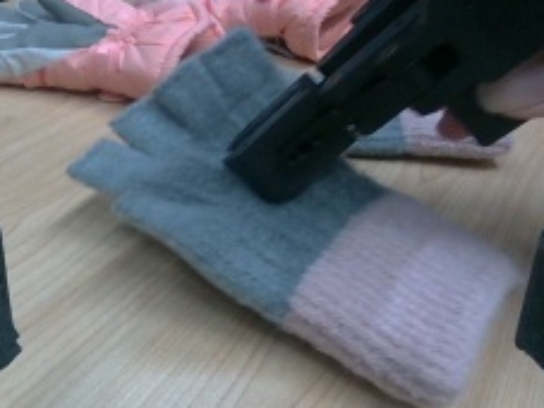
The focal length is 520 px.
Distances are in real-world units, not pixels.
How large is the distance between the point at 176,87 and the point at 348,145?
77mm

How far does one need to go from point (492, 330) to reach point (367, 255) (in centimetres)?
5.1

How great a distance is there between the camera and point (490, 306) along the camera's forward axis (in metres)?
0.17

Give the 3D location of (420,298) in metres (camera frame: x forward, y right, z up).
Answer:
(0.164, 0.045, -0.029)

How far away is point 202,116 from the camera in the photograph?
0.21 m

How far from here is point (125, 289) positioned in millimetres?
184

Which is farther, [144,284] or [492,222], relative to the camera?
[492,222]

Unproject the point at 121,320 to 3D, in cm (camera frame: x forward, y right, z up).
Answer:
(17.1, -5.2, -4.0)

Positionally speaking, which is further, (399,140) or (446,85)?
(399,140)

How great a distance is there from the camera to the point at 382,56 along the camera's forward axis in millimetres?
144

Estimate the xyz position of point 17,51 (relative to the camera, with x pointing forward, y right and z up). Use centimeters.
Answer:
(31.6, -16.1, 9.6)

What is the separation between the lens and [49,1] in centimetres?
35.6

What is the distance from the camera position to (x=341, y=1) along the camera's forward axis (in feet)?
1.29

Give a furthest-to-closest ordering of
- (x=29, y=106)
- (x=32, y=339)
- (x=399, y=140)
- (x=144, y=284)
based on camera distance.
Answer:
(x=29, y=106) > (x=399, y=140) > (x=144, y=284) > (x=32, y=339)

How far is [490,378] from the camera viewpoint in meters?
0.17

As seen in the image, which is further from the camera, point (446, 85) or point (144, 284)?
point (144, 284)

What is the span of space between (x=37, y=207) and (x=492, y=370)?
189 mm

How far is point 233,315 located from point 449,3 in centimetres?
11.3

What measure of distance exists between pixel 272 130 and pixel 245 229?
0.03 metres

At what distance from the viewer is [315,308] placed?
158 millimetres

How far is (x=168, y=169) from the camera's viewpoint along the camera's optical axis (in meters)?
0.19

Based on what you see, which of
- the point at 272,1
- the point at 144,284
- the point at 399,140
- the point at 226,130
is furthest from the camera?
the point at 272,1

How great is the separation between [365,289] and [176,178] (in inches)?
2.98
